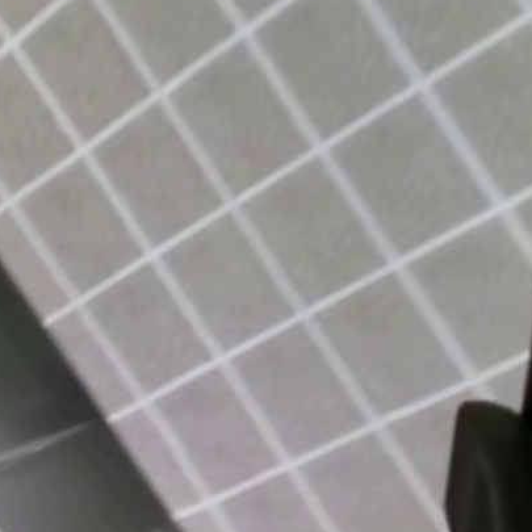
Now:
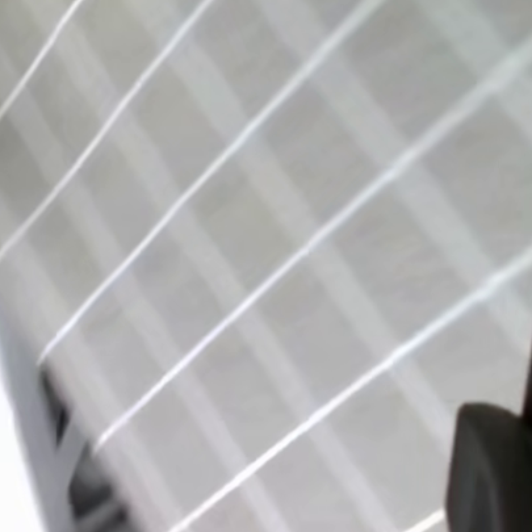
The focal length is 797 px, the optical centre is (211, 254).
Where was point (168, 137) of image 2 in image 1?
out of view
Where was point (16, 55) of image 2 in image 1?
out of view
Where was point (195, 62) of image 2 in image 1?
out of view
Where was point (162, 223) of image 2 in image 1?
out of view
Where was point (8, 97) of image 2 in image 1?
out of view
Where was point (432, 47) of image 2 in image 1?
out of view
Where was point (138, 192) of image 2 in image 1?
out of view
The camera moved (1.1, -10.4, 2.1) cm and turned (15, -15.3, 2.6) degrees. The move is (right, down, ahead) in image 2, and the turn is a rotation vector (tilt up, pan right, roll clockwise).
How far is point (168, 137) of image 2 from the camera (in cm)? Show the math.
Same point in image 1: out of view, so can't triangulate
Estimated depth ≈ 30.5 cm
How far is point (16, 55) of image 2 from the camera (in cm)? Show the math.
Same point in image 1: out of view, so can't triangulate
Estimated depth ≈ 35.0 cm
